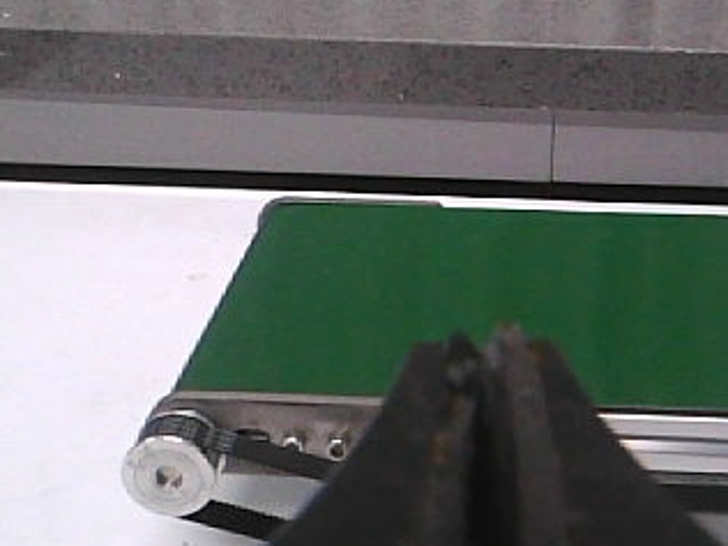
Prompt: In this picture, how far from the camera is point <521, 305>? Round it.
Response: 41 centimeters.

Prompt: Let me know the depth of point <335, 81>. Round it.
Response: 66 centimeters.

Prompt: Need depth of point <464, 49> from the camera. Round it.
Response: 63 centimeters.

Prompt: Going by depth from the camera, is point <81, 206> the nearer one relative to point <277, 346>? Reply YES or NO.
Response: NO.

